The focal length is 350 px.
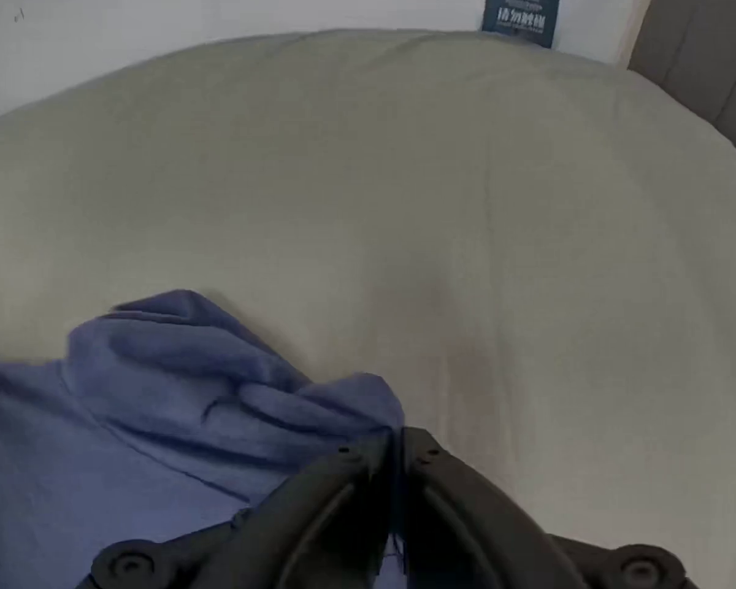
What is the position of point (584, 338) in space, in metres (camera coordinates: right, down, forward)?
(0.128, 0.028, 0.181)

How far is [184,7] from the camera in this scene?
518mm

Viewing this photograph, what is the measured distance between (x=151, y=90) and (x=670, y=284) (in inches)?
27.48

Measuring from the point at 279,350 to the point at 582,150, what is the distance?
0.332 meters

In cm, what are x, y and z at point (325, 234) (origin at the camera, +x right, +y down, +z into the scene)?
(-2.9, -4.0, 23.0)

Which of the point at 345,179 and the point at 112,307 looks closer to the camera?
the point at 112,307

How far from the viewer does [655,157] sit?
0.284 meters

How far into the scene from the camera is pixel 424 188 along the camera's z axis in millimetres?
254

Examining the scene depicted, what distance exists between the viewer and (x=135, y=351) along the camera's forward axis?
15.7 centimetres

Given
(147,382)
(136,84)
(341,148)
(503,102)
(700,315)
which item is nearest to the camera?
(147,382)

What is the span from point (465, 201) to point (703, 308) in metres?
0.209

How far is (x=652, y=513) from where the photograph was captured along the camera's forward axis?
0.400ft

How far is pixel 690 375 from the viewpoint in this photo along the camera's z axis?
0.158 m

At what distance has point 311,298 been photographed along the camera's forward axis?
0.667 ft

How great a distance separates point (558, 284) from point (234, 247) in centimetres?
21.6

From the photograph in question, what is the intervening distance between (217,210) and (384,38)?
481 mm

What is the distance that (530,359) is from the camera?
0.178 m

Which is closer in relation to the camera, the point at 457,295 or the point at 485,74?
the point at 457,295

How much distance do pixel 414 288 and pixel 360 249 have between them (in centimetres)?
4.4

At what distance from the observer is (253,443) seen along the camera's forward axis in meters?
0.136

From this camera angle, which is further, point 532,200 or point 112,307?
point 532,200

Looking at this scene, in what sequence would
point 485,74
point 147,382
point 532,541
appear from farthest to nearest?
point 485,74 > point 147,382 > point 532,541

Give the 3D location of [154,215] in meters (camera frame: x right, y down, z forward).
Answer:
(-0.177, -0.063, 0.248)
